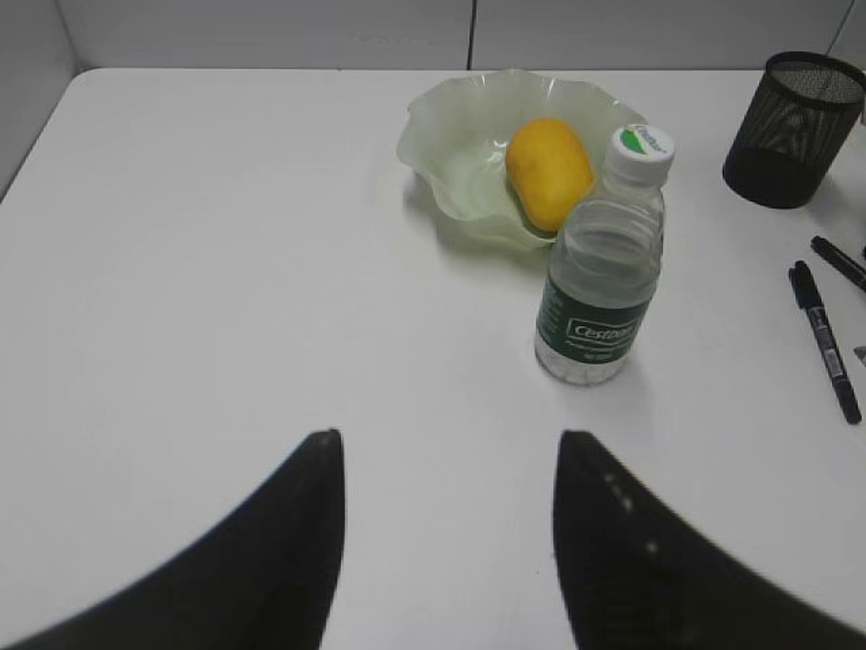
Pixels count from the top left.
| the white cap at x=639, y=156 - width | 0.03 m |
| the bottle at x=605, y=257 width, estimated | 0.06 m |
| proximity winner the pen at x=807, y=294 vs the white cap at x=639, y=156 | the white cap |
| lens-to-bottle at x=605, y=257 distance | 0.35 m |
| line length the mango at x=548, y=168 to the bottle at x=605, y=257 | 0.17 m |
